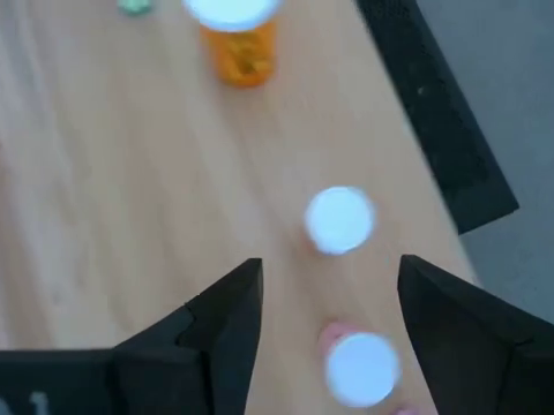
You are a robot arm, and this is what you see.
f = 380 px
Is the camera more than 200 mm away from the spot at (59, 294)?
Yes
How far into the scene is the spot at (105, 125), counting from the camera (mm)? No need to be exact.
222 mm
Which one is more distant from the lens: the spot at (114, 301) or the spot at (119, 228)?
The spot at (114, 301)
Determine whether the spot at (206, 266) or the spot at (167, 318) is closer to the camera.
The spot at (167, 318)
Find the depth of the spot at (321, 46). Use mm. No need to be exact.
230 mm
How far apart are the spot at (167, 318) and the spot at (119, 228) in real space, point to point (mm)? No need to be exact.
157 mm
